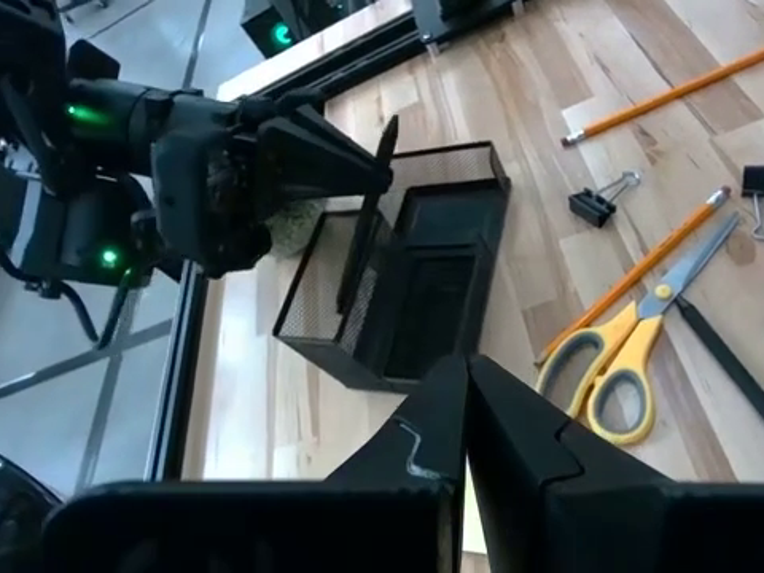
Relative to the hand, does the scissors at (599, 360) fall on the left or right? Right.
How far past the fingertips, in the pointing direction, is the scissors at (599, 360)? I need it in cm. 20.3 centimetres.
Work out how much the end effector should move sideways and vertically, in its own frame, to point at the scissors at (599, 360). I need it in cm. 10.1 centimetres to the right, 10.1 centimetres down.
